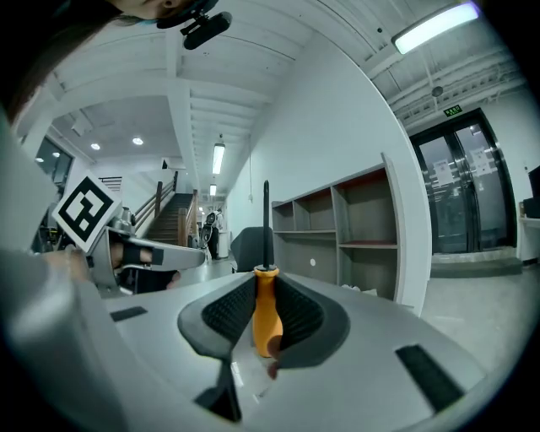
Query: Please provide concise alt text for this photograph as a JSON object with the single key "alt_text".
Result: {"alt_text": "Fisheye view of a gripper holding an orange-handled screwdriver upright in a white-walled room with open shelves and a staircase"}
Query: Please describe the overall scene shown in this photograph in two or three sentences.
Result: A wide-angle view shows a gripper holding a screwdriver with an orange-yellow handle and a dark shaft pointing upwards. Behind it is an indoor space with white walls, a grey shelving unit with open compartments, a staircase, and dark-framed glass doors. A black-and-white square marker is visible on the left, and bright lights are mounted overhead.
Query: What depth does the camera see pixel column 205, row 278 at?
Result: 184.1 cm, roughly.
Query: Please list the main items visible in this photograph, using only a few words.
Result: Screwdriver, gripper, shelving unit, staircase, glass doors, square marker, ceiling lights
